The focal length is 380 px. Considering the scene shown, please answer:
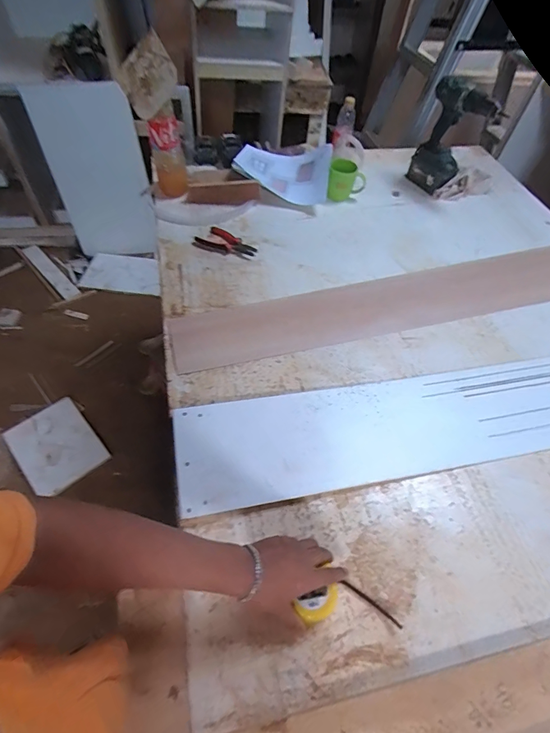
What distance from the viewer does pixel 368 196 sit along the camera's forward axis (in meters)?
1.191

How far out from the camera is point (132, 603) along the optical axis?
1.749ft

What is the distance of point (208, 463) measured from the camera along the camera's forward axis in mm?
645

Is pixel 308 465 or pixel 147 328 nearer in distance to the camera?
pixel 308 465

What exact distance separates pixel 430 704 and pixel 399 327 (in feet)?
2.144

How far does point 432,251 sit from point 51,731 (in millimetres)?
1145

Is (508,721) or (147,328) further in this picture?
(147,328)

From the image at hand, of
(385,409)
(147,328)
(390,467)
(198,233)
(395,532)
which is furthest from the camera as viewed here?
(147,328)

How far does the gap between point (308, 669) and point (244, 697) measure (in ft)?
0.290

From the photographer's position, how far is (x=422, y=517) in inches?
24.75

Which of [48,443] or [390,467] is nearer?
[390,467]

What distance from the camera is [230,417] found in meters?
0.698

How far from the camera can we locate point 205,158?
48.29 inches

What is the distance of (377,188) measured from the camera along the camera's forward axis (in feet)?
4.020

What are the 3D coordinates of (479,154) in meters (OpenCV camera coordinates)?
(0.729, -0.759, 1.357)

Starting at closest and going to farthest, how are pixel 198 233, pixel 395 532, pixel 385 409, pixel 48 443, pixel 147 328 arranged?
1. pixel 395 532
2. pixel 385 409
3. pixel 198 233
4. pixel 48 443
5. pixel 147 328

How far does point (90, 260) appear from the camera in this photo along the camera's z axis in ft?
6.771

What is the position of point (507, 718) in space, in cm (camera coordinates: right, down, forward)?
(28.8, 43.6, 47.0)

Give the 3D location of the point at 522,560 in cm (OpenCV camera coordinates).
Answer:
(39.2, 30.7, 60.0)

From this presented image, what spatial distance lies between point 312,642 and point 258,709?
99 millimetres

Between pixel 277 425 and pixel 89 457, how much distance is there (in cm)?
110.2

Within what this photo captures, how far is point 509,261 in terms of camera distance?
3.482 ft

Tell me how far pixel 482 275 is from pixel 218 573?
97.6cm
